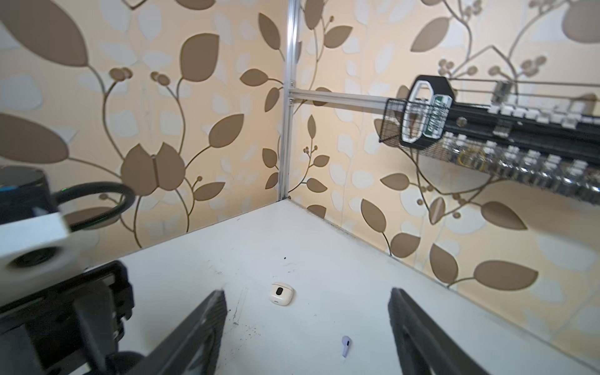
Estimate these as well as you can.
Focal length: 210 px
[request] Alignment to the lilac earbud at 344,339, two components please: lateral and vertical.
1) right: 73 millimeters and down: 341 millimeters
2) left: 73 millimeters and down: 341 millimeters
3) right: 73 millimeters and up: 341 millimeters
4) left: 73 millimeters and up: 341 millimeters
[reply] 1
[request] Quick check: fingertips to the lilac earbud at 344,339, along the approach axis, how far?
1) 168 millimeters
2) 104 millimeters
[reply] 1
